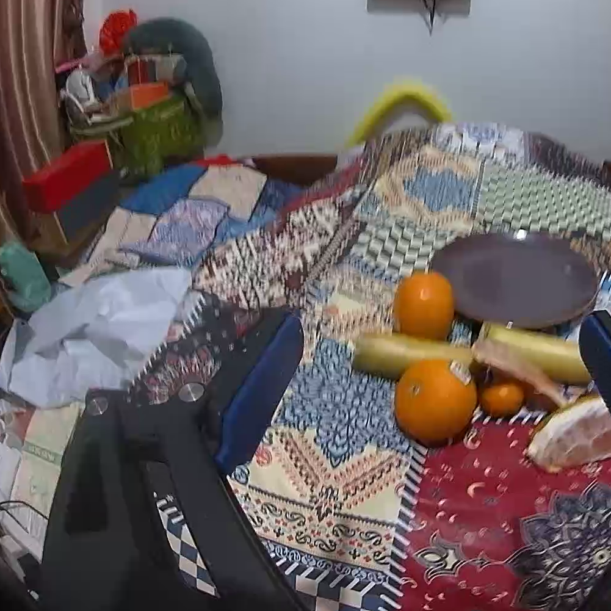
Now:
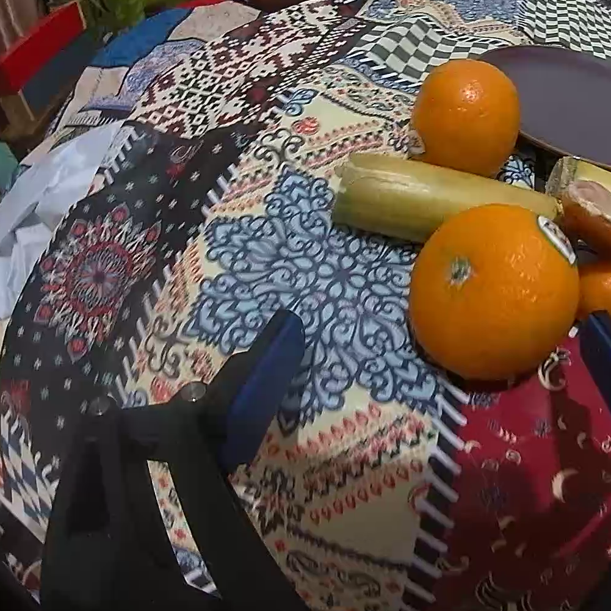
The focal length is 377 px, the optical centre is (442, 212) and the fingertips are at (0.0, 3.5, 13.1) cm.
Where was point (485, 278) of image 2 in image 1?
[426, 391]
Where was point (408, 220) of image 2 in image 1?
[392, 367]
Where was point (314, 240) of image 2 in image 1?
[342, 377]
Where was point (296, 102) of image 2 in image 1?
[322, 294]
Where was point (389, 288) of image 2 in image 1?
[384, 400]
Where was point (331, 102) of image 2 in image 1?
[343, 295]
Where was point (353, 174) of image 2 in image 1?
[362, 344]
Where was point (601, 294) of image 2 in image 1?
[497, 398]
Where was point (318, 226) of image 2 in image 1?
[344, 370]
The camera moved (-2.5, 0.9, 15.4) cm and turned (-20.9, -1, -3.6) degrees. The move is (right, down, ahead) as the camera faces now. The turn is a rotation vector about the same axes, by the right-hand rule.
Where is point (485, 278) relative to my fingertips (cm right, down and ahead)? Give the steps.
Match in image 1: (426, 391)
Lens distortion: too large to triangulate
Depth: about 11.3 cm
Right of the camera = (x - centre x) * depth / focal length = (485 - 442) * 11.3 / 377 = 1.3 cm
Down from the camera = (y - centre y) * depth / focal length = (278 - 212) * 11.3 / 377 = 2.0 cm
From the fingertips = (right, down, depth) - fingertips = (1.3, 2.0, 11.3) - (0.0, 3.5, 13.1) = (1.3, -1.5, -1.8) cm
If I closed now, would that point be between the fingertips? no
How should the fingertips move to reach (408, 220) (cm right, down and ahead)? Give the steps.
Match in image 1: (392, 367)
Lens distortion: too large to triangulate
Depth: about 16.4 cm
Right of the camera = (x - centre x) * depth / focal length = (408 - 442) * 16.4 / 377 = -1.5 cm
Down from the camera = (y - centre y) * depth / focal length = (220 - 212) * 16.4 / 377 = 0.3 cm
From the fingertips = (right, down, depth) - fingertips = (-1.5, 0.3, 16.4) - (0.0, 3.5, 13.1) = (-1.5, -3.2, 3.3) cm
If I closed now, would that point be between the fingertips? no
